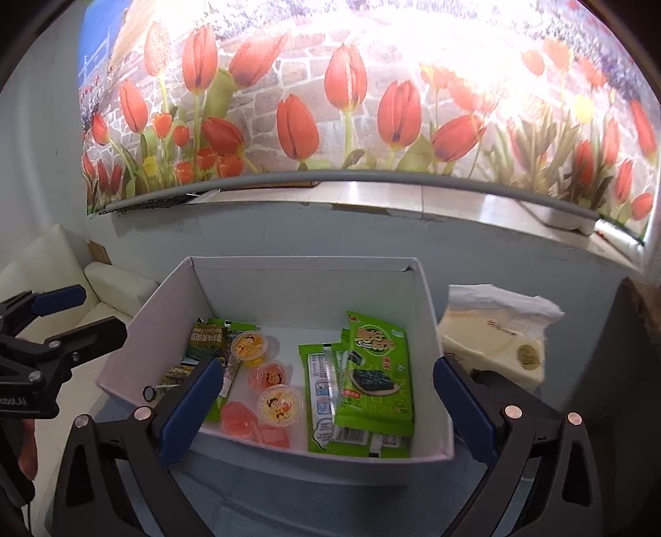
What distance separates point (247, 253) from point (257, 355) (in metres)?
0.276

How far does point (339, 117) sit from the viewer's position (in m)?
0.288

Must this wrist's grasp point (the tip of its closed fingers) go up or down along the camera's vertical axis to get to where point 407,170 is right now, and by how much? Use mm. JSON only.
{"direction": "up", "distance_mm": 196}

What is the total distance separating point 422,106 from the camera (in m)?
0.251

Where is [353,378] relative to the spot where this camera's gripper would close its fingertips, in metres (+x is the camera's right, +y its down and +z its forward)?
(0.024, 0.050, 0.095)

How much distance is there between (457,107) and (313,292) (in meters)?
0.310

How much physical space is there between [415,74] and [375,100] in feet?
0.221

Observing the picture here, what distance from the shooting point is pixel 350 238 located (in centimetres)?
40.8

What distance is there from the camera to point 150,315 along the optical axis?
0.231 metres

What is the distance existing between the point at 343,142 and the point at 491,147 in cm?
21.1

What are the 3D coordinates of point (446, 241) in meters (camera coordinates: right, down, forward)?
(0.183, -0.066, 0.354)

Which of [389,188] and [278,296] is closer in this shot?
[278,296]

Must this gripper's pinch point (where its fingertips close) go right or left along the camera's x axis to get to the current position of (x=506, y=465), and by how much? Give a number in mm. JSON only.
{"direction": "right", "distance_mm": 46}

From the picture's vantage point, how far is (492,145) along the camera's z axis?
0.255m

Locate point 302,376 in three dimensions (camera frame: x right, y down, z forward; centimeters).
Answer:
(-2.7, 10.7, 28.2)

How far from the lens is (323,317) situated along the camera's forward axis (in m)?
0.319

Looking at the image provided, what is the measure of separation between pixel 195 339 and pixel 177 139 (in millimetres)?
354

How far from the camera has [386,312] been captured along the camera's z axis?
0.299 meters

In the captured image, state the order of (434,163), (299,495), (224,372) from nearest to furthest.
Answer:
1. (299,495)
2. (224,372)
3. (434,163)

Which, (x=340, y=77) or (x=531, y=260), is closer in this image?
(x=340, y=77)

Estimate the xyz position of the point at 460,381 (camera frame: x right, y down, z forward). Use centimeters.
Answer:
(5.2, 3.8, 8.3)

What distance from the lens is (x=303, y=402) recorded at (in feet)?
0.846

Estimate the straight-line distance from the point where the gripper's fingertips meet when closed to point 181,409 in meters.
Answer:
0.078

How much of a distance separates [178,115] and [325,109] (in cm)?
26.9

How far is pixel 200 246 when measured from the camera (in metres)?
0.539

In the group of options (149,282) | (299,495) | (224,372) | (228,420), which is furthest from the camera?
(149,282)

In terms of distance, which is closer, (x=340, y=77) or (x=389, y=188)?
(x=340, y=77)
